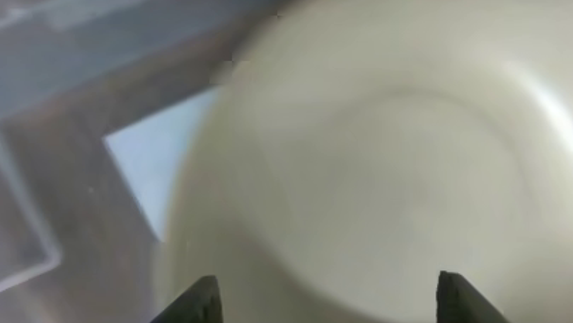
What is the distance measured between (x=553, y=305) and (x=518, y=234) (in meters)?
0.039

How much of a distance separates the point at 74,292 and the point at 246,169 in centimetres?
9.9

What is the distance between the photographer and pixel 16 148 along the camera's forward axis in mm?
210

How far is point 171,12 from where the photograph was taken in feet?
0.673

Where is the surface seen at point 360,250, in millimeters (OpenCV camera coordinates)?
(35, 41, 217)

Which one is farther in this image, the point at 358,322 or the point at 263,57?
the point at 358,322

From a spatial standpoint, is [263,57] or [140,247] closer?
[263,57]

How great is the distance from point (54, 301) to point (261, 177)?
4.37 inches

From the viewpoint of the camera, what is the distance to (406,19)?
0.194m

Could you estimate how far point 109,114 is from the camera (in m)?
0.210

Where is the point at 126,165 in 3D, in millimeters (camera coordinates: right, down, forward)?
(-72, 1, 214)

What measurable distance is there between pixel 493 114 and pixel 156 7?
0.535 ft

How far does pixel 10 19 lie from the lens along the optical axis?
0.202 meters

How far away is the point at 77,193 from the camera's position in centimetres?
21.4

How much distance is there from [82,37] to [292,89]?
0.312 feet

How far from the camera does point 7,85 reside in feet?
0.675

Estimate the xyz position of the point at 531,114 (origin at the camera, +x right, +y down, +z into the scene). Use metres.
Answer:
(0.116, -0.022, 0.207)

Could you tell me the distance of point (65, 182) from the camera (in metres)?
0.213

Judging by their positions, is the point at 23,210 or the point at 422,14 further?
the point at 23,210

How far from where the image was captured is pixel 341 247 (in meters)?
0.216
